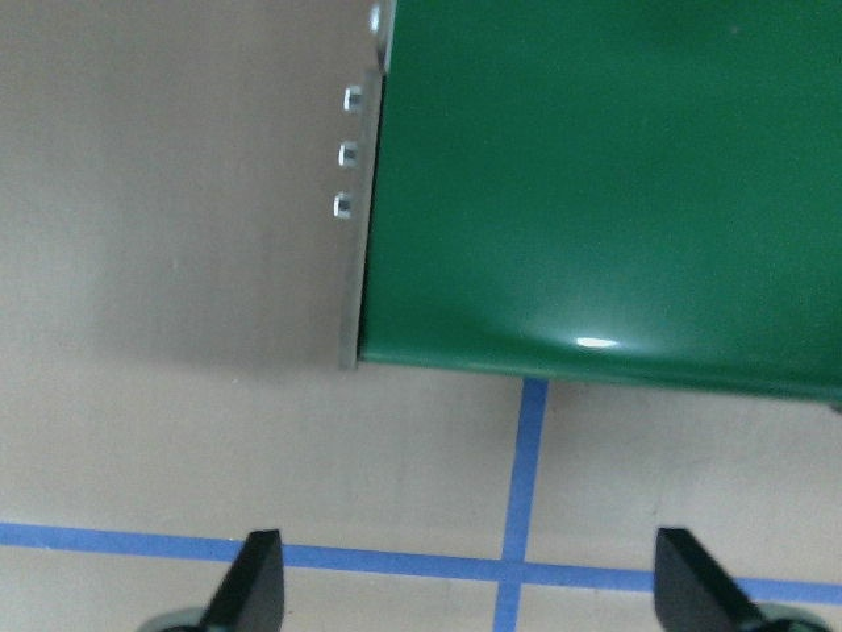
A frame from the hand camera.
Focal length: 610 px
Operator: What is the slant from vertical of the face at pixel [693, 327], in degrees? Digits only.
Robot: 90
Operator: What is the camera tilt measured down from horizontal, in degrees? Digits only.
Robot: 80
